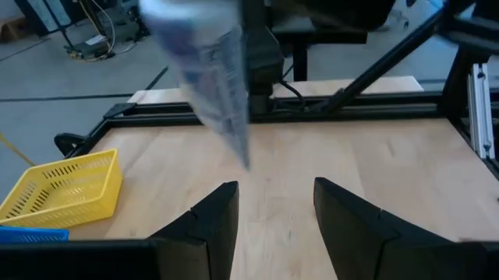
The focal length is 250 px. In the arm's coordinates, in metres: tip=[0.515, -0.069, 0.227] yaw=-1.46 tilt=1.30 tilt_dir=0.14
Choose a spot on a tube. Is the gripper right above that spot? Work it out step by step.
Tube: at (210, 85)
Going straight down, the gripper lands: below the image
Error right in the image ≈ -0.016 m
Error up in the image ≈ -0.014 m (measured parallel to the ground, though from here the point appears above the landing spot)
Image right, in the arm's axes = (cos(yaw), sin(yaw)) = (cos(-1.46), sin(-1.46)) = (0.111, -0.994)
Image up, in the arm's axes = (-sin(yaw), cos(yaw)) = (0.994, 0.111)
Move = error right × image right + error up × image up = -0.016 × (0.111, -0.994) + (-0.014) × (0.994, 0.111) = (-0.016, 0.014) m
Goal = tip + move = (0.515, -0.069) + (-0.016, 0.014) = (0.499, -0.055) m
Length of the move = √((-0.016)² + 0.014²) = 0.021 m
Lined up (within 0.02 m)? 0.021 ≥ 0.02, so no
